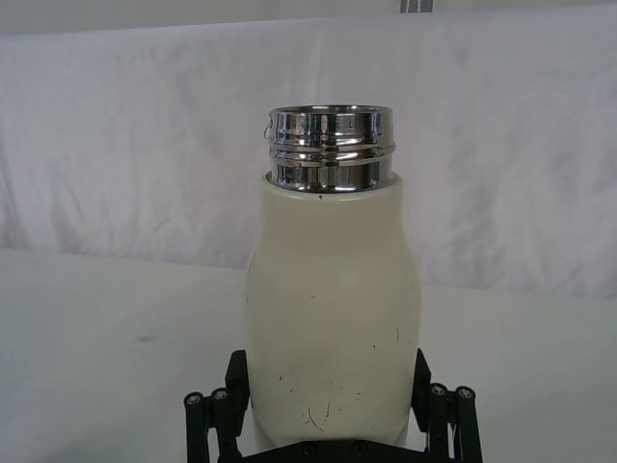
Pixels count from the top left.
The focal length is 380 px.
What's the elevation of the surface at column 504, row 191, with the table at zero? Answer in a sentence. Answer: Its height is 10.3 centimetres.
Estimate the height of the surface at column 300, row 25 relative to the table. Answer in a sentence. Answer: Its height is 29.7 centimetres.
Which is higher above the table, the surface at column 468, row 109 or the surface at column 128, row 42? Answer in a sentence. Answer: The surface at column 128, row 42 is higher.
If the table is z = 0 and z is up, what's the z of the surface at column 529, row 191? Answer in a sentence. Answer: It's 10.4 centimetres up.
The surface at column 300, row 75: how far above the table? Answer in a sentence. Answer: Its height is 24.1 centimetres.
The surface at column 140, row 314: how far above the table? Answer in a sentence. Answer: Its height is 0.0 centimetres.
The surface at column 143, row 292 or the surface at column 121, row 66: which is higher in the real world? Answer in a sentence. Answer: The surface at column 121, row 66 is higher.
